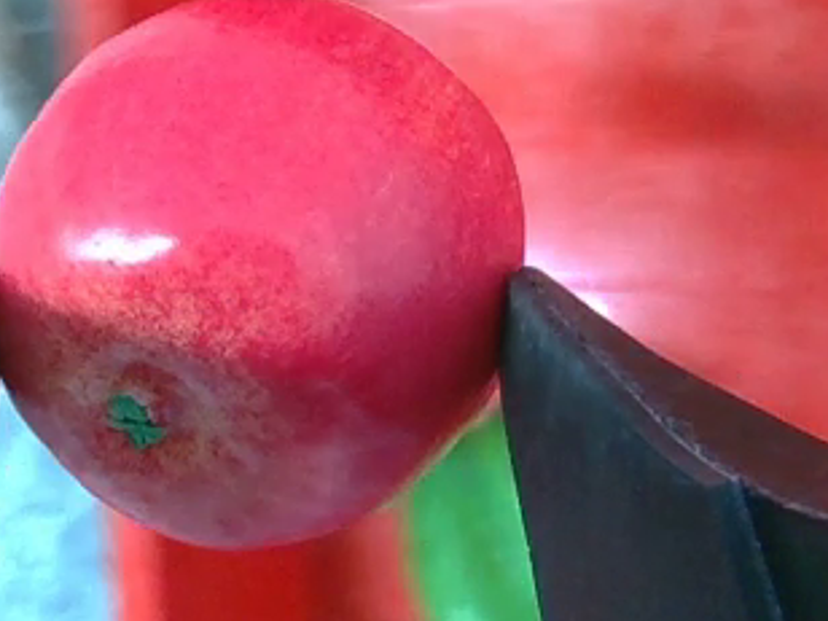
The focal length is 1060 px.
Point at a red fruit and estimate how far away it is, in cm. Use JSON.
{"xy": [259, 224], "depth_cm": 12.1}
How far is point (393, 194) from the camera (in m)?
0.125
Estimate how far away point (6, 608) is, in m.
0.410
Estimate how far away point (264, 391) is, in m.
0.120
